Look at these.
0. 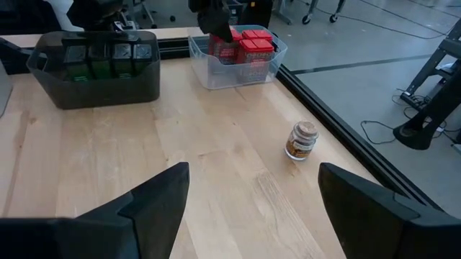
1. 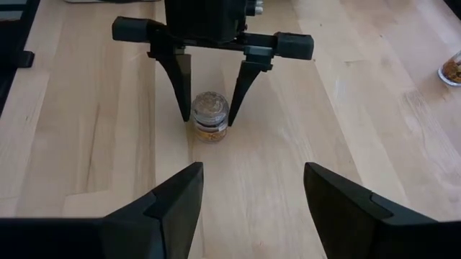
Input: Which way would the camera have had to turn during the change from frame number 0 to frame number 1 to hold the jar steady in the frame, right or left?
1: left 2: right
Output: 1
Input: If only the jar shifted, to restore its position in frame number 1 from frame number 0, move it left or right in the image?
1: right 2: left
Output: 2
